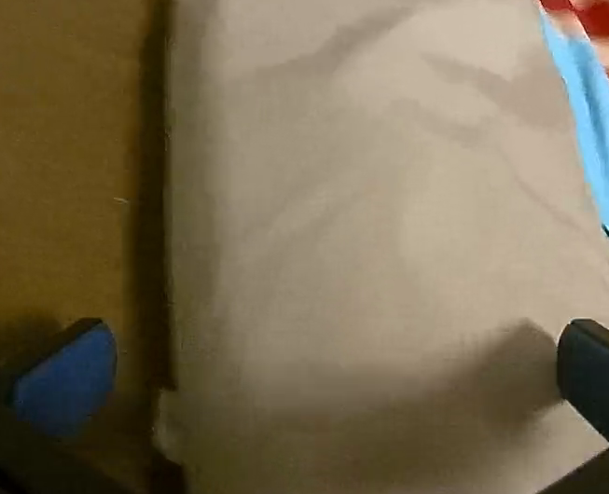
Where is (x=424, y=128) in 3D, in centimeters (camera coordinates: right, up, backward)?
(3.2, 3.2, -18.2)

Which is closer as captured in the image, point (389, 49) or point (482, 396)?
point (482, 396)

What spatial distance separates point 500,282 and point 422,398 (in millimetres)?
36

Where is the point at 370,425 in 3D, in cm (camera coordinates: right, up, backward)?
(1.4, -3.8, -14.3)

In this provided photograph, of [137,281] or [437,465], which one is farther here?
[137,281]

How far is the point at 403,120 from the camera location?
182 mm

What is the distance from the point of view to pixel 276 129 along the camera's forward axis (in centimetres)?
17.8

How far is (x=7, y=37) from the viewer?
20.0 cm

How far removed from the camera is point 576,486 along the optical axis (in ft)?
0.228

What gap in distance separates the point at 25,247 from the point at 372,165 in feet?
0.309

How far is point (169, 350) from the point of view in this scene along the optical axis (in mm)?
190

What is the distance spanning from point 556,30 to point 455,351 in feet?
1.662

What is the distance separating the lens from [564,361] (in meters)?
0.143

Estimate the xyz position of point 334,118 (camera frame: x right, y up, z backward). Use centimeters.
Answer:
(0.8, 3.3, -17.9)

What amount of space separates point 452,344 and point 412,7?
112 mm

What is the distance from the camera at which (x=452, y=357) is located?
151mm

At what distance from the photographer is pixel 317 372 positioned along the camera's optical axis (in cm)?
14.7

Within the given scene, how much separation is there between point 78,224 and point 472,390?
115 millimetres

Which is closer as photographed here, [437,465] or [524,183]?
[437,465]

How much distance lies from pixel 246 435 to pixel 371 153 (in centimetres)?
7.6

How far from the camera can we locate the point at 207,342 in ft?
0.515
